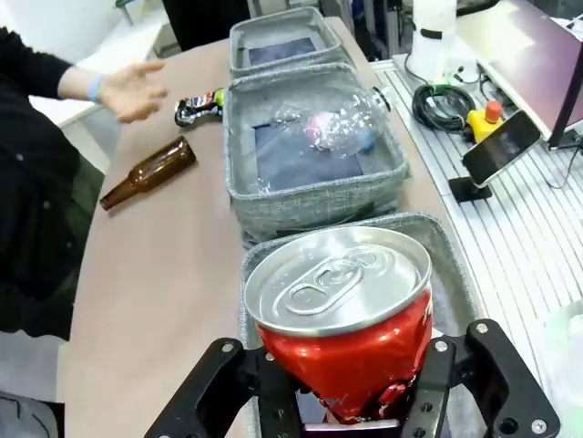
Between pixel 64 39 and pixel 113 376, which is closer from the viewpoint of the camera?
pixel 113 376

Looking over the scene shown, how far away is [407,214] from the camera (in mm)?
335

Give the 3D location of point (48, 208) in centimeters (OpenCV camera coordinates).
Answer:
(-43.8, -2.8, 48.2)

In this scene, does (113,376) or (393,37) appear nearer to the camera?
(113,376)

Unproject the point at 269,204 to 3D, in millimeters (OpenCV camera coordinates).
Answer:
(-25, -21, 368)

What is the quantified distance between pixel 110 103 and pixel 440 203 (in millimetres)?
556

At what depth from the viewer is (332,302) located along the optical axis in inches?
3.63

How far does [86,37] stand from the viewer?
5.548ft

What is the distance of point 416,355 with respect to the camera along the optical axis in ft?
0.28

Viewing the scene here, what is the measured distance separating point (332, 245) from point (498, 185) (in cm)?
62.2

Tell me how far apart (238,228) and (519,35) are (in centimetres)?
98.6

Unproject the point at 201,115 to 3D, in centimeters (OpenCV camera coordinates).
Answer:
(-17.9, -21.6, 61.8)

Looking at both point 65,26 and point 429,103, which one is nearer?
point 429,103

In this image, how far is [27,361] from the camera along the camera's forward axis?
1.27 meters

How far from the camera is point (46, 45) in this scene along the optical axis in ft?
4.46

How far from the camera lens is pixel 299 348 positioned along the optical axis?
0.286 ft

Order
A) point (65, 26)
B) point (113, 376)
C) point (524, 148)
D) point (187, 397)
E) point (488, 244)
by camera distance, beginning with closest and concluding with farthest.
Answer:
point (187, 397)
point (113, 376)
point (524, 148)
point (488, 244)
point (65, 26)

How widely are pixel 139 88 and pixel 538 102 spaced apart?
2.903 feet

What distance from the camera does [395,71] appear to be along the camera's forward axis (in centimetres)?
84.9

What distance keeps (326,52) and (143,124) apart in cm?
44.1

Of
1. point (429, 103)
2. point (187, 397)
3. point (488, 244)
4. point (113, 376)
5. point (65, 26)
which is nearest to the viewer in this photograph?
point (187, 397)

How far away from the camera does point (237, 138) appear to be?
0.50m

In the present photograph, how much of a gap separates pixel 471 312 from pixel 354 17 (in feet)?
7.73
